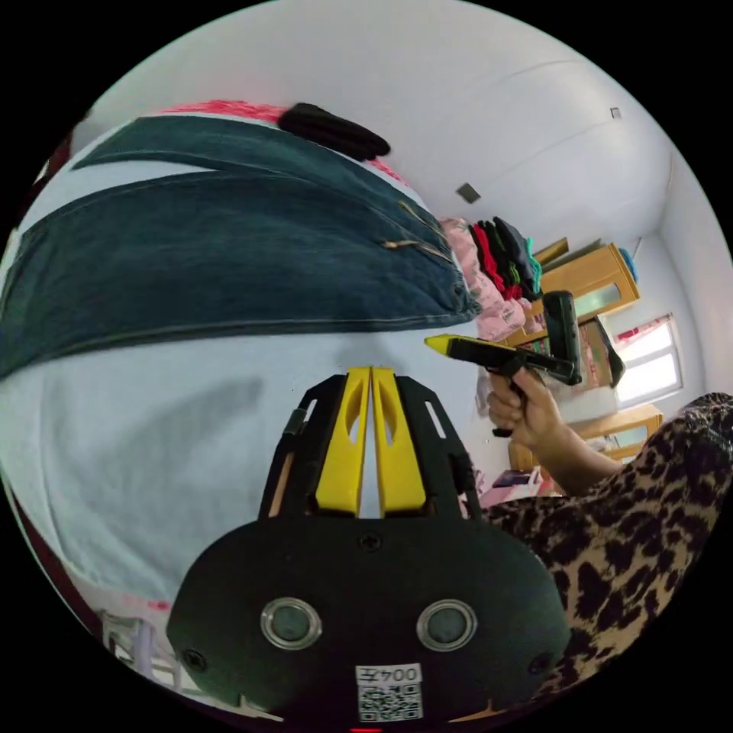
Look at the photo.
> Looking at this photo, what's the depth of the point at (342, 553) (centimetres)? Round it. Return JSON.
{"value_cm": 4}
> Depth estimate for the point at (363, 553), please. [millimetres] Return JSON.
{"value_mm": 43}
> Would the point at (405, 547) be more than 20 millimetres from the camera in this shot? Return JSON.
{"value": true}
